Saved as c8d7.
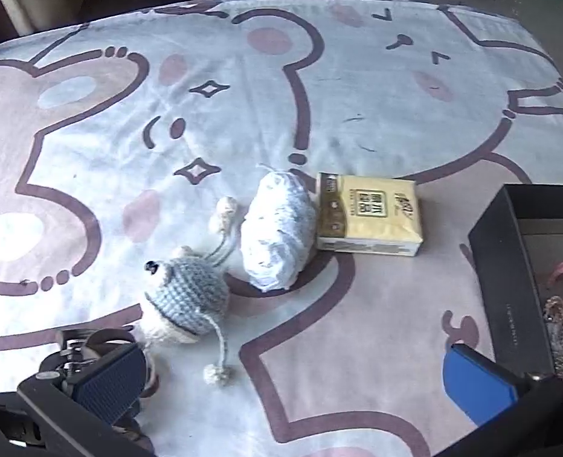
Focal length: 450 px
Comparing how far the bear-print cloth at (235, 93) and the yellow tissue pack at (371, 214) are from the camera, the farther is the bear-print cloth.
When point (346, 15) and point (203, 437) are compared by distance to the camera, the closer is point (203, 437).
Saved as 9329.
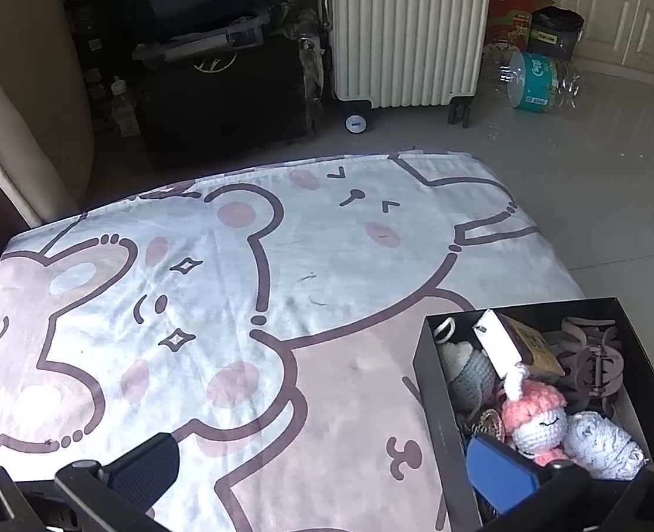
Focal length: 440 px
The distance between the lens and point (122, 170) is 87.4 centimeters.
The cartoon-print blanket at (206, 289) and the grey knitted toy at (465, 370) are 27.0 centimeters apart.
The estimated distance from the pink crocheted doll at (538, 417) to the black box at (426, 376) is 9.5 centimeters.
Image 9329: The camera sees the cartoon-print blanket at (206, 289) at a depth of 44.3 centimeters.
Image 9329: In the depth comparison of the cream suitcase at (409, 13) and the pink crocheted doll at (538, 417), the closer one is the pink crocheted doll.
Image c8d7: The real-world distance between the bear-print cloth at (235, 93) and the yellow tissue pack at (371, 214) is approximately 18.4 centimeters.
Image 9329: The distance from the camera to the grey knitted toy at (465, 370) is 31.4 centimeters.
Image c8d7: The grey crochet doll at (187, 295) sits 25.4 centimeters from the camera.
